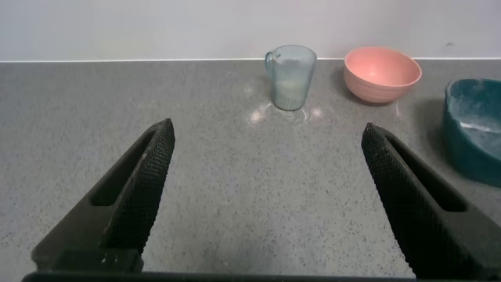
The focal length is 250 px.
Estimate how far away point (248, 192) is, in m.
0.402
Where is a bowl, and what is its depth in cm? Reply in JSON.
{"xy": [382, 74], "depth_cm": 55.6}
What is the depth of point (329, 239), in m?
0.349
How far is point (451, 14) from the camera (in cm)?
57.6
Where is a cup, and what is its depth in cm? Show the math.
Position in the image: (290, 77)
Edge pixels: (277, 107), (294, 44)
Size in pixels = √((294 − 277)² + (107 − 44)²) = 65 px
Real size ≈ 12.7 cm
Depth = focal length × real size / size in pixels = 250 × 12.7 / 65 = 48.8 cm
